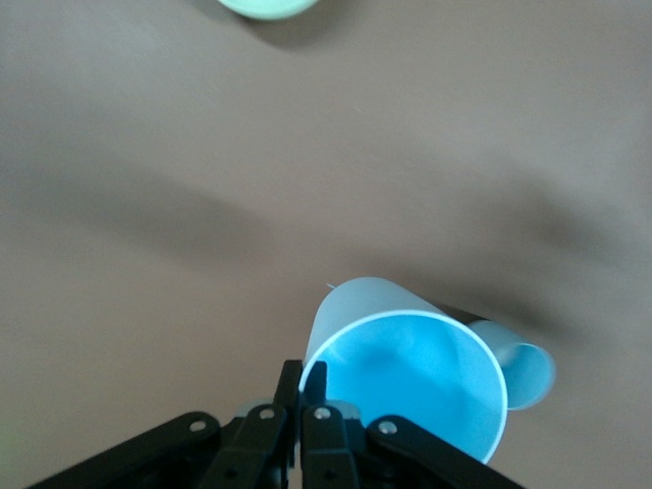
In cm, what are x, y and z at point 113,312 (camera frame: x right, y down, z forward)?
(-24.3, 7.1, 44.1)

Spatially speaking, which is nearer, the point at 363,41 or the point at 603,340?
the point at 363,41

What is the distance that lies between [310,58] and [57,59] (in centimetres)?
24.4

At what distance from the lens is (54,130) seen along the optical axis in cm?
39.3

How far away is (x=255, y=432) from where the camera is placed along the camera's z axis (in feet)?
0.35

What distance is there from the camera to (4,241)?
41.6 cm

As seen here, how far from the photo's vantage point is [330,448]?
96mm

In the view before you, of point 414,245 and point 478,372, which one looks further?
point 414,245

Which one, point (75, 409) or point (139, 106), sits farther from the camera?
point (75, 409)

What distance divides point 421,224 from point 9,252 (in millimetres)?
445

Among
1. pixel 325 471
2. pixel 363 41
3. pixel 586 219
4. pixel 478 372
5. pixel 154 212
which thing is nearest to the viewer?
pixel 325 471

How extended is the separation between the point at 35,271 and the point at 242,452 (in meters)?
0.45

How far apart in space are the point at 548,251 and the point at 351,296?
37.0cm

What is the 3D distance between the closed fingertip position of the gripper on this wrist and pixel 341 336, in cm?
7.0

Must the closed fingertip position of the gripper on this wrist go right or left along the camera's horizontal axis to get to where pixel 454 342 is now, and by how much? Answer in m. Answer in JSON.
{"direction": "right", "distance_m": 0.068}

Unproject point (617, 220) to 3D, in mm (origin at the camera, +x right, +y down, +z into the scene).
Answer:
(333, -33, 451)

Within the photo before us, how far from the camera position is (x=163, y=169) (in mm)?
408

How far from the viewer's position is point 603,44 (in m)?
0.40

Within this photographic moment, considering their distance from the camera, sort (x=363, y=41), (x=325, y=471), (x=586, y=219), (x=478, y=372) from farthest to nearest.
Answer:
(x=586, y=219) → (x=363, y=41) → (x=478, y=372) → (x=325, y=471)

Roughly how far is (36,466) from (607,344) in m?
0.72

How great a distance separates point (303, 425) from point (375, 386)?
0.10 metres

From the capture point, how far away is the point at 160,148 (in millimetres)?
403

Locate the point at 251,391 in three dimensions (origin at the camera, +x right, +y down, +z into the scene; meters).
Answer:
(-0.094, 0.173, 0.476)

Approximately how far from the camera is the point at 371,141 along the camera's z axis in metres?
0.41

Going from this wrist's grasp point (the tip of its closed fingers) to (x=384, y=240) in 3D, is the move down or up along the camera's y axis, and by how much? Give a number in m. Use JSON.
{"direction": "up", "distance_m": 0.071}

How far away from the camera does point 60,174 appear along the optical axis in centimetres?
40.3

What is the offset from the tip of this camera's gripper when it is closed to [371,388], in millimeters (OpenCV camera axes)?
(32, 11, 43)
